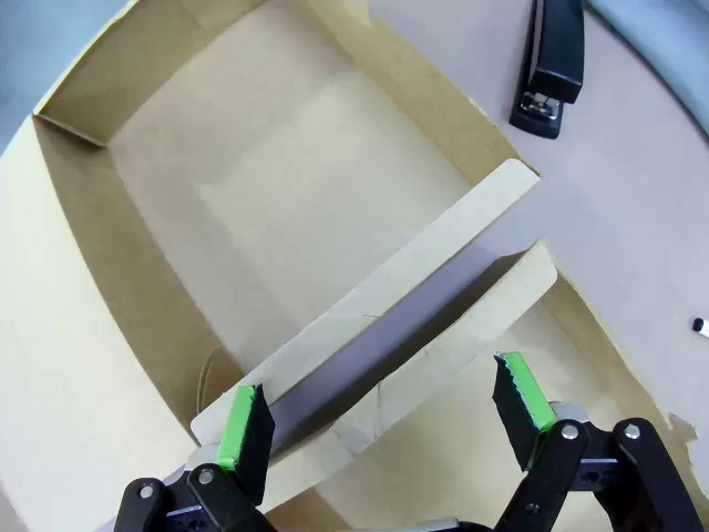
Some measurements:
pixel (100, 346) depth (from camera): 0.170 m.
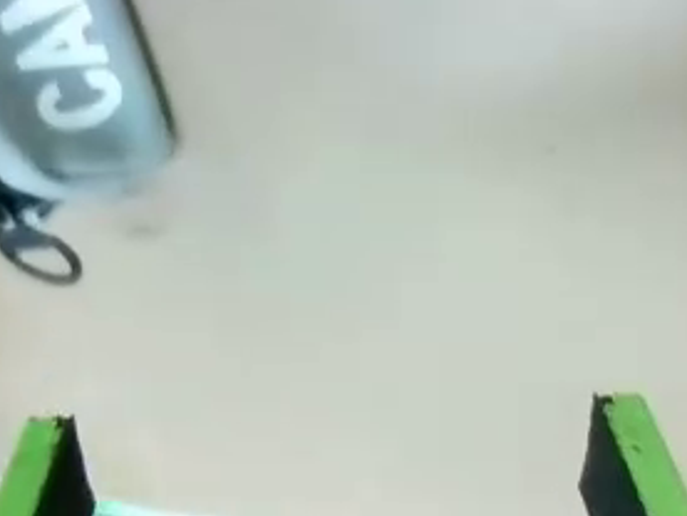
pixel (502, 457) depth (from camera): 0.379 m.
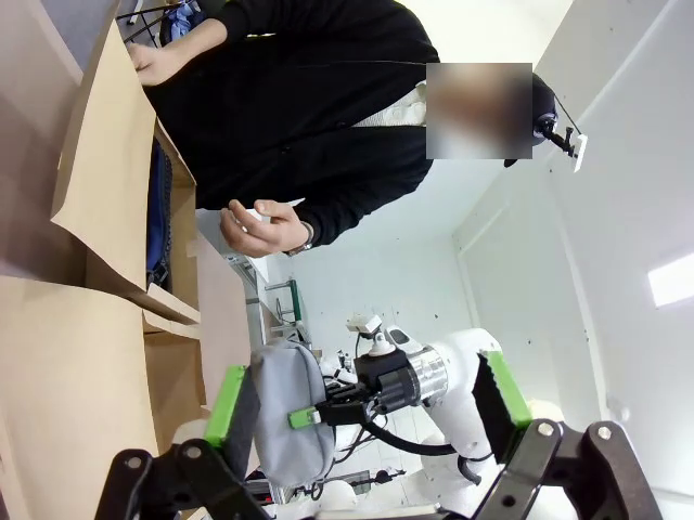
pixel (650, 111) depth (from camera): 1.607 m.
